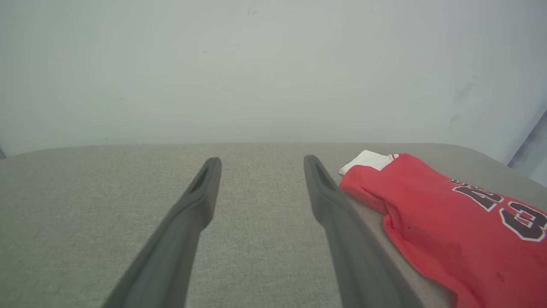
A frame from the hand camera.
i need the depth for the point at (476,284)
0.181 m
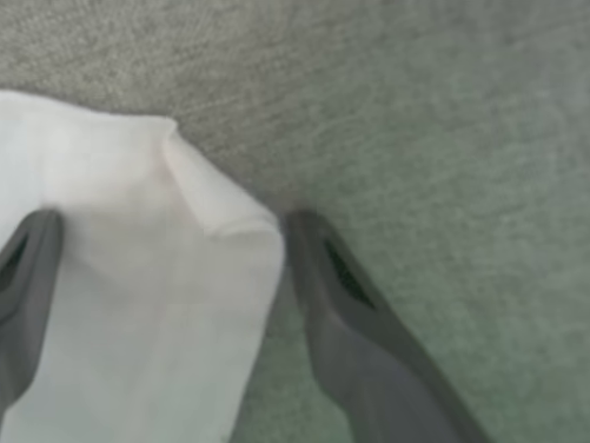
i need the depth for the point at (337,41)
0.092 m
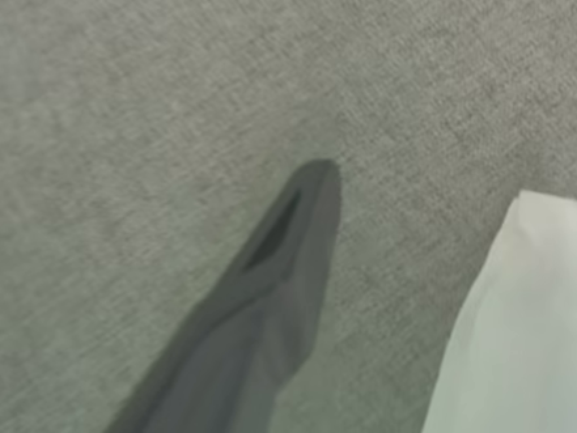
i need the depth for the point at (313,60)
0.150 m
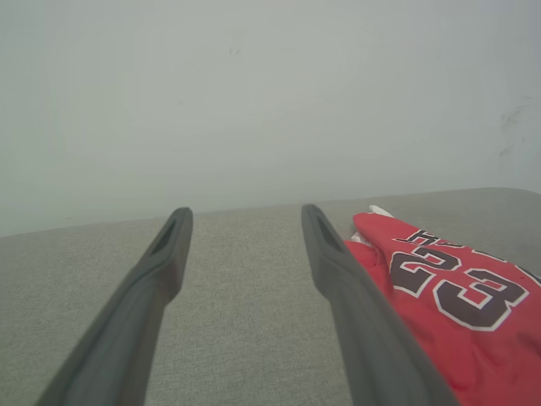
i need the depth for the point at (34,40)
0.422 m
